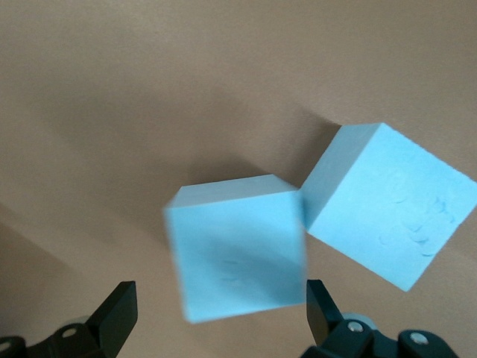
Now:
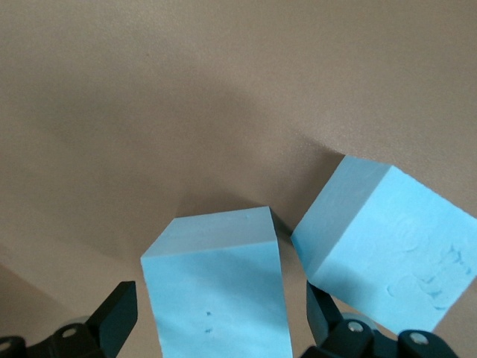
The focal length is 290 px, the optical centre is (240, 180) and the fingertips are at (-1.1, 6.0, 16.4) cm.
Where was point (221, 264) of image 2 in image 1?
[239, 214]
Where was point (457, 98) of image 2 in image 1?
[446, 71]
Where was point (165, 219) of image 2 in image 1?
[173, 192]
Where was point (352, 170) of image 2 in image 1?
[348, 135]
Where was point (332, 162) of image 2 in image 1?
[330, 133]
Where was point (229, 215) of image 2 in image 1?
[237, 181]
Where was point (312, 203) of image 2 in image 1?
[312, 170]
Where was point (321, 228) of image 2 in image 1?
[319, 188]
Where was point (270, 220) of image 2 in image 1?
[278, 181]
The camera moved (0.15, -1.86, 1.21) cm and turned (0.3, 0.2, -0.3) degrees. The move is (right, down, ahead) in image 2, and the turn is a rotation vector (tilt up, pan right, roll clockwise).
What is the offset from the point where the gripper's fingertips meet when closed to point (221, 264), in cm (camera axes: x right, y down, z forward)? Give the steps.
Same point in image 1: (239, 214)
Lens distortion: small
Without the rotation = (239, 214) rotated by (-0.3, -0.2, 0.3) degrees = (238, 216)
Parallax in y = 216 − 264 = -48 px
Pixels from centre = 216 − 180 = 36 px
Depth = (focal length × move down − pixels from centre × move ahead) / parallax = (290 × (-1.86) − 36 × 1.21) / (-48) = (-539.4 − 43.56) / (-48) = -582.96 / (-48) = 12.1 cm
Right of the camera = (x − centre x) × depth / focal length = (221 − 240) × 12.1 / 290 = -0.8 cm
Down from the camera = (y − centre y) × depth / focal length = (264 − 180) × 12.1 / 290 = 3.5 cm
Offset = (right, down, depth) − fingertips = (-0.8, 3.5, 12.1) − (-1.1, 6.0, 16.4) = (0.3, -2.5, -4.3) cm
Would closing now pinch that exact spot? no
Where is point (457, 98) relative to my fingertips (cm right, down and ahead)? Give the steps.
Same point in image 1: (446, 71)
Lens distortion: small
Without the rotation = (446, 71) rotated by (-0.3, -0.2, 0.3) degrees = (445, 74)
Parallax in y = 74 − 98 = -24 px
Pixels from centre = 74 − 180 = -106 px
Depth = (focal length × move down − pixels from centre × move ahead) / parallax = (290 × (-1.86) − (-106) × 1.21) / (-24) = (-539.4 − (-128.26)) / (-24) = -411.14 / (-24) = 17.1 cm
Right of the camera ≈ 13.0 cm
Down from the camera ≈ -4.9 cm
Offset = (right, down, depth) − fingertips = (13.0, -4.9, 17.1) − (-1.1, 6.0, 16.4) = (14.1, -10.9, 0.7) cm
Would closing now pinch that exact spot? no
